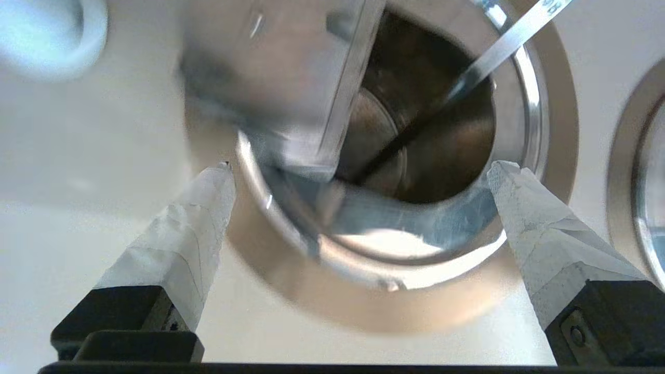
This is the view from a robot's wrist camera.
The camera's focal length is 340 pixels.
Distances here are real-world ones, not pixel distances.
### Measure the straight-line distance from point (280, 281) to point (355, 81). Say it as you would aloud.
Fifteen centimetres

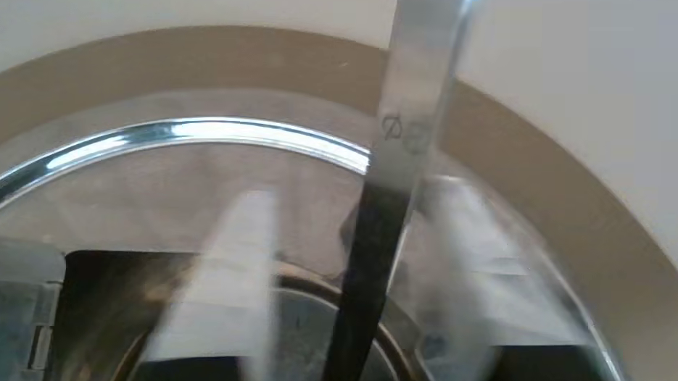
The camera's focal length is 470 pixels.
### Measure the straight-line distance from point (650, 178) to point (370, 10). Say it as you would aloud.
Twelve centimetres

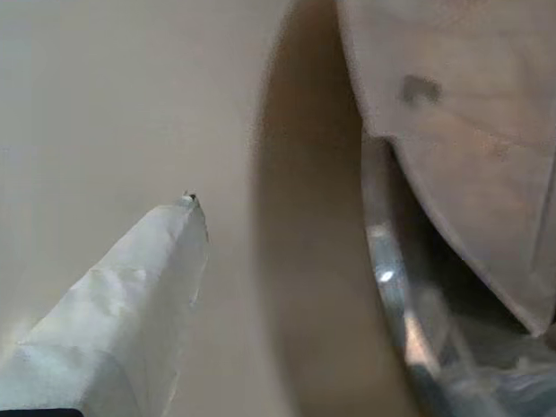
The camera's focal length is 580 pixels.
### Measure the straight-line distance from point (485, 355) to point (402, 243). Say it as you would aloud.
Four centimetres

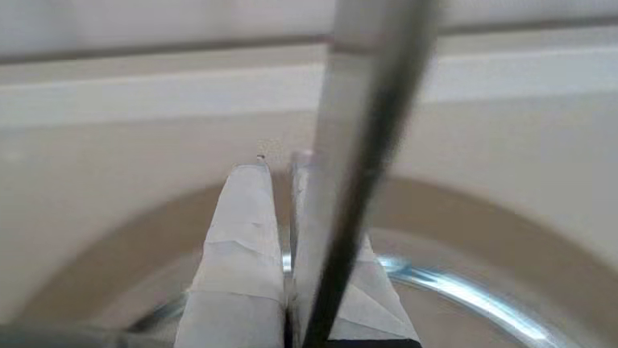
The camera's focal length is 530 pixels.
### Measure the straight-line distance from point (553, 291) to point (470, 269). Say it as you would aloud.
Three centimetres

